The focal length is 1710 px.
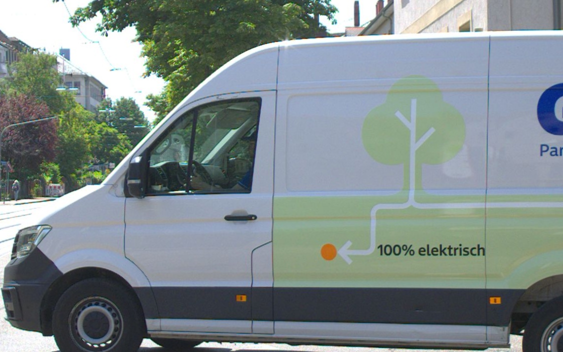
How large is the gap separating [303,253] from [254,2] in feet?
128

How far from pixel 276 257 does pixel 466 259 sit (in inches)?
55.9

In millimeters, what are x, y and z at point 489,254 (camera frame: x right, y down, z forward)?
(1465, 546, 12127)

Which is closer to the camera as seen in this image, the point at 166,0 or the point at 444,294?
the point at 444,294

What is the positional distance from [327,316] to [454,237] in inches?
43.8

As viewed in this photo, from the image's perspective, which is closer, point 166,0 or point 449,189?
point 449,189

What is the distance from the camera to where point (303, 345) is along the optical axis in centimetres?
1272

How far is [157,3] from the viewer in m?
58.5

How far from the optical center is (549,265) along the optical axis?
12.0 metres

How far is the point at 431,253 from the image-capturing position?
40.2 ft

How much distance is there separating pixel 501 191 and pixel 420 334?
117 cm

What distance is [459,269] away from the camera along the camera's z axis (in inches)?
480

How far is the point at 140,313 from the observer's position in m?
13.0

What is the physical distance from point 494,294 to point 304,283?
1.42 m

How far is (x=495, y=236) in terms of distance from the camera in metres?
12.1

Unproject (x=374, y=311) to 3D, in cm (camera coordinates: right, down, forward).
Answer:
(67, 98, 1242)

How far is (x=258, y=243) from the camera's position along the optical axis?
12727 mm

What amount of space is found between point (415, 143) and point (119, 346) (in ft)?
9.01

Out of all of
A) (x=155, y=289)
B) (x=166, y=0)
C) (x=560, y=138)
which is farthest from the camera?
(x=166, y=0)

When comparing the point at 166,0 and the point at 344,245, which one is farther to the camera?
the point at 166,0

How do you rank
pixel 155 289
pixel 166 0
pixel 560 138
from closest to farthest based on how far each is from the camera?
pixel 560 138
pixel 155 289
pixel 166 0

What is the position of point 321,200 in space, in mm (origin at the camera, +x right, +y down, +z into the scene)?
(296, 177, 12577)

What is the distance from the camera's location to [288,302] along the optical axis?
12653 mm
